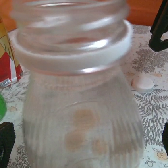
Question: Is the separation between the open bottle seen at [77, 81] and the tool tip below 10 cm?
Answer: no

